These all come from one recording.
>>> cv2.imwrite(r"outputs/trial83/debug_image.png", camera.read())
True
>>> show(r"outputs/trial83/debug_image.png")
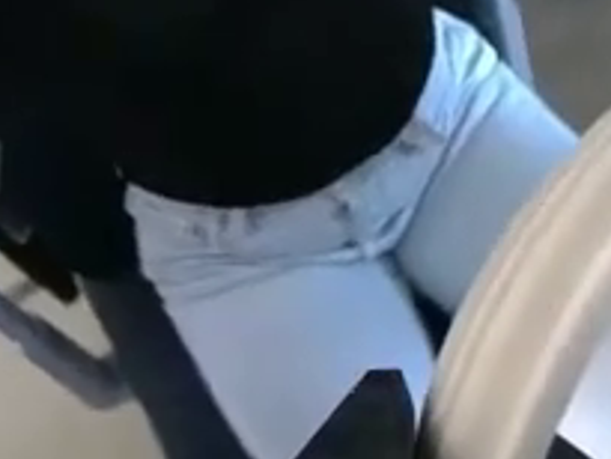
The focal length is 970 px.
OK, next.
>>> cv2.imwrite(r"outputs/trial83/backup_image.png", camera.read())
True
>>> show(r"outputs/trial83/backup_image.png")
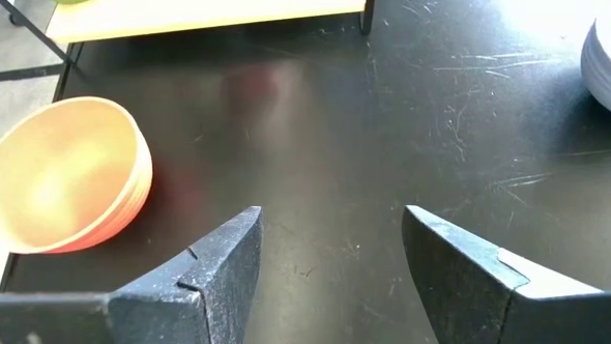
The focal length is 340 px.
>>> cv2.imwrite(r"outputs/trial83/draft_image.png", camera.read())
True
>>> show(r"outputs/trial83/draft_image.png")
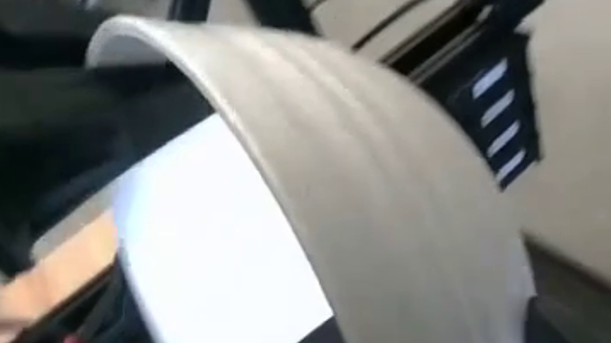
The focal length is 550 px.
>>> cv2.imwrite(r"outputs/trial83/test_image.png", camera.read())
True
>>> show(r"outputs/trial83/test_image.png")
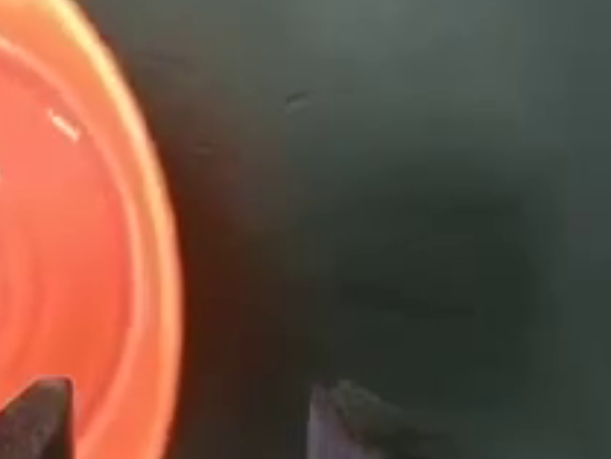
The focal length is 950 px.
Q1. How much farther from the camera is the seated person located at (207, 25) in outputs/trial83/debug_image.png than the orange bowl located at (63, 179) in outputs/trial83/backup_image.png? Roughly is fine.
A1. 12 inches

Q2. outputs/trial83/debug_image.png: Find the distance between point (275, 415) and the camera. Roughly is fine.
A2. 30 inches

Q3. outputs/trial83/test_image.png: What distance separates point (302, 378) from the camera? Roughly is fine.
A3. 6 inches

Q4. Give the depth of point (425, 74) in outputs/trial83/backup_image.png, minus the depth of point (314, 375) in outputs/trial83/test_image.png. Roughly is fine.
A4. 9 inches

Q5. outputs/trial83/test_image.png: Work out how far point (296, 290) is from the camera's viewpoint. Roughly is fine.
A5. 6 inches

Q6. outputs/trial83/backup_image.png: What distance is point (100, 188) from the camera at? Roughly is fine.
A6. 14 inches

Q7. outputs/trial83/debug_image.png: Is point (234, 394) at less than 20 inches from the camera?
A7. No

